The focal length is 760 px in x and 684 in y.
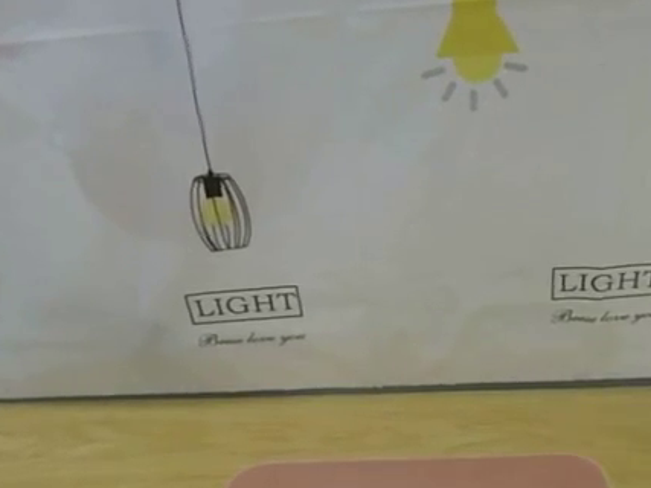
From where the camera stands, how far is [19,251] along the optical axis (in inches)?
24.25

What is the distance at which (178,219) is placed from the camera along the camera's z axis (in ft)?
1.927

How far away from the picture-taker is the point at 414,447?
599mm

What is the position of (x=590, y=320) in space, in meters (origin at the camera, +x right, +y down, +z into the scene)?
(0.219, 0.070, 0.612)

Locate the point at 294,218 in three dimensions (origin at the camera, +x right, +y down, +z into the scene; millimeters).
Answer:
(-22, -19, 585)

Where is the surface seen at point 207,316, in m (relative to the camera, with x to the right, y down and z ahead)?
(-0.096, 0.067, 0.628)

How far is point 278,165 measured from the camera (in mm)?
566

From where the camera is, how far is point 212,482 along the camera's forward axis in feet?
1.954

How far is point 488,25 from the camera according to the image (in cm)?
51.6

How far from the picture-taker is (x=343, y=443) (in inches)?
24.13

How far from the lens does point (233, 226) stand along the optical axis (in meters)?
0.585

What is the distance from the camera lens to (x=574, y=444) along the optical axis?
58.0 centimetres
